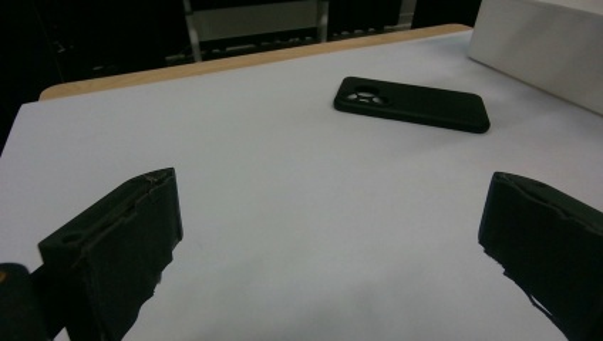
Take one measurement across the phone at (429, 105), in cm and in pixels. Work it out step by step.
True span ≈ 16.1 cm
Opposite edges: (338, 91), (487, 115)
Span in the image = √((487 - 338)² + (115 - 91)²) = 151 px
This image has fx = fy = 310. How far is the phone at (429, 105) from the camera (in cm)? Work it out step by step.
Depth = focal length · true span / span in the image = 310 · 16.1 / 151 = 33.1 cm
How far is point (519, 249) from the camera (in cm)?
7.7
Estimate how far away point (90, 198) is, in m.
0.24
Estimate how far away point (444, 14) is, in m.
1.34
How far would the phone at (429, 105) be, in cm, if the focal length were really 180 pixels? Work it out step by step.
Depth = focal length · true span / span in the image = 180 · 16.1 / 151 = 19.2 cm
